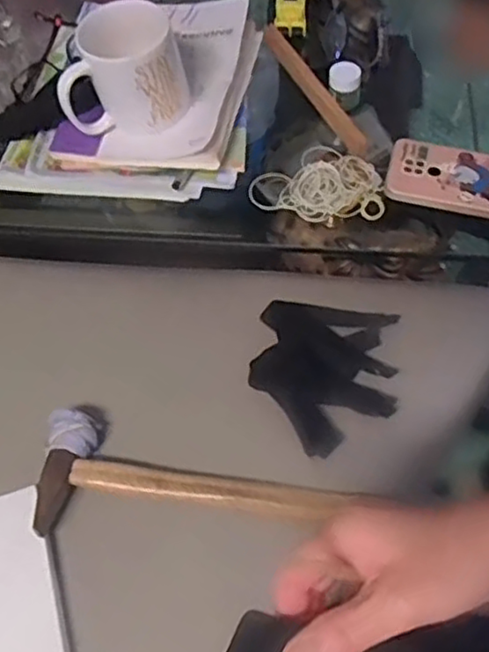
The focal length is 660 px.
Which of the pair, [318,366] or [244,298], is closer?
[318,366]

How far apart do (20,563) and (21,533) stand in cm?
2.4

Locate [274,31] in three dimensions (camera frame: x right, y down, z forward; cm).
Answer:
(3.8, -34.9, 79.3)

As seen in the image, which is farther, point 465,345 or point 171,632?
point 465,345

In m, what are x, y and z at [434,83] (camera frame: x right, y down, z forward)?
(0.385, -0.491, 1.321)

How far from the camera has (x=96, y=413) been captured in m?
0.591

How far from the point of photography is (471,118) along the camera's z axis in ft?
4.270

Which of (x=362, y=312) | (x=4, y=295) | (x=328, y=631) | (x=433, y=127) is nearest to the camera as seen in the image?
(x=328, y=631)

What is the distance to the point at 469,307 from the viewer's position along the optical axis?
646 mm

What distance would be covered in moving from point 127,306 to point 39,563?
0.282m

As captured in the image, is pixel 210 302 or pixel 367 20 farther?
pixel 367 20

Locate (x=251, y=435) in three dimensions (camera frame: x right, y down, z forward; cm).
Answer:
(0.8, 10.5, 63.2)

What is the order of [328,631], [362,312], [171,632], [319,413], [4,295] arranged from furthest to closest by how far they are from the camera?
1. [4,295]
2. [362,312]
3. [319,413]
4. [171,632]
5. [328,631]

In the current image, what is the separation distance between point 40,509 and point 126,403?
181 mm

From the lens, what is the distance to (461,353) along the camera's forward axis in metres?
0.622

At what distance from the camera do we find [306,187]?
0.651m

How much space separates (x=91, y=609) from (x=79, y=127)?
44.4 centimetres

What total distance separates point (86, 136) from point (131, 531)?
389mm

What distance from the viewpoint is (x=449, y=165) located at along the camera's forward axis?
0.631 m

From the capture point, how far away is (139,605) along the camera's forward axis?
505 mm

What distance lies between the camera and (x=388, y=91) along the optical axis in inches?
50.72

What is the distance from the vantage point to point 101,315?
71.9 cm

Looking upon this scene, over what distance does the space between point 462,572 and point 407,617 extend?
0.031 m
